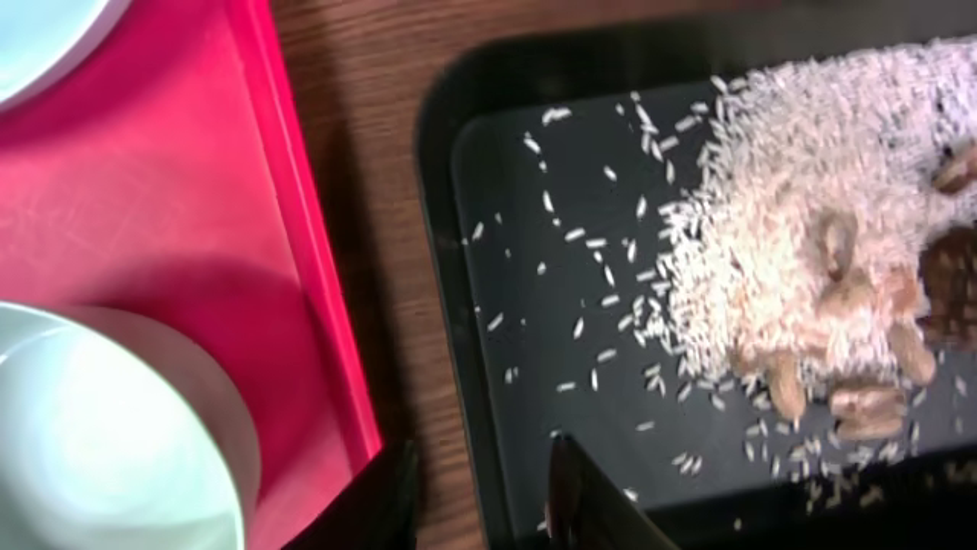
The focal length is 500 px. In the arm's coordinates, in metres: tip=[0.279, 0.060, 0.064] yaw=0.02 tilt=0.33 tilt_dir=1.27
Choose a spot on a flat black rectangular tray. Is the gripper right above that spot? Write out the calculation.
Flat black rectangular tray: pixel (527, 329)
Going straight down, the gripper lands at: (460, 350)
Error right in the picture ≈ 0.023 m
Error up in the picture ≈ 0.007 m
Picture right, in the arm's axes = (cos(yaw), sin(yaw)) = (cos(0.02), sin(0.02)) = (1.000, 0.020)
Picture up, in the arm's axes = (-sin(yaw), cos(yaw)) = (-0.020, 1.000)
Move = error right * picture right + error up * picture up = 0.023 * (1.000, 0.020) + 0.007 * (-0.020, 1.000) = (0.023, 0.007) m
Goal = tip + move = (0.279, 0.060) + (0.023, 0.007) = (0.302, 0.067) m
Distance to move = sqrt(0.023^2 + 0.007^2) = 0.024 m
Lined up (within 0.02 m)? 0.024 >= 0.02, so no
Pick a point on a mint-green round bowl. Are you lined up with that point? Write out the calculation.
Mint-green round bowl: pixel (109, 443)
Going straight down, the gripper lands at: (460, 350)
Error right in the picture ≈ -0.116 m
Error up in the picture ≈ -0.030 m
Picture right, in the arm's axes = (cos(yaw), sin(yaw)) = (cos(0.02), sin(0.02)) = (1.000, 0.020)
Picture up, in the arm's axes = (-sin(yaw), cos(yaw)) = (-0.020, 1.000)
Move = error right * picture right + error up * picture up = -0.116 * (1.000, 0.020) + (-0.030) * (-0.020, 1.000) = (-0.115, -0.032) m
Goal = tip + move = (0.279, 0.060) + (-0.115, -0.032) = (0.164, 0.028) m
Distance to move = sqrt((-0.115)^2 + (-0.032)^2) = 0.119 m
Lined up (within 0.02 m)? 0.119 >= 0.02, so no
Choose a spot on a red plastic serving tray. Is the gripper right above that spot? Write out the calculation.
Red plastic serving tray: pixel (185, 229)
Going straight down, the gripper lands at: (460, 350)
Error right in the picture ≈ -0.087 m
Error up in the picture ≈ 0.040 m
Picture right, in the arm's axes = (cos(yaw), sin(yaw)) = (cos(0.02), sin(0.02)) = (1.000, 0.020)
Picture up, in the arm's axes = (-sin(yaw), cos(yaw)) = (-0.020, 1.000)
Move = error right * picture right + error up * picture up = -0.087 * (1.000, 0.020) + 0.040 * (-0.020, 1.000) = (-0.088, 0.038) m
Goal = tip + move = (0.279, 0.060) + (-0.088, 0.038) = (0.191, 0.098) m
Distance to move = sqrt((-0.088)^2 + 0.038^2) = 0.096 m
Lined up (within 0.02 m)? 0.096 >= 0.02, so no
